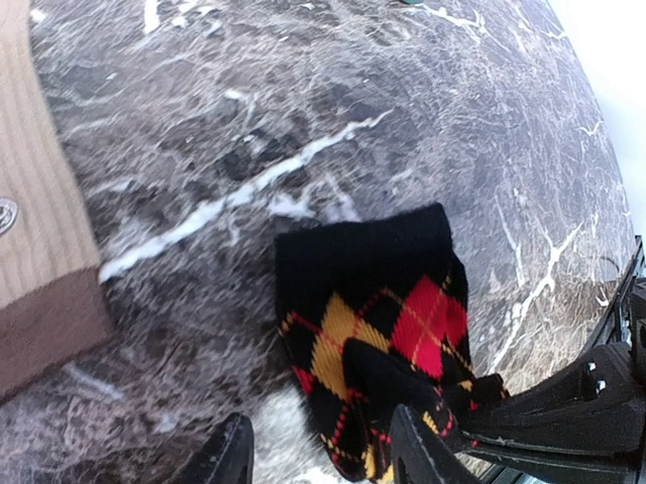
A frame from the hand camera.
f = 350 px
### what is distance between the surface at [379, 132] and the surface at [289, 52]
Roughly 6.2 cm.

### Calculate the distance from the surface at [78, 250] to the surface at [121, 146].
Roughly 4.3 cm.

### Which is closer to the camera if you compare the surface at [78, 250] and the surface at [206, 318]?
The surface at [78, 250].

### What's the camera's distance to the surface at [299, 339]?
Roughly 13.5 cm.

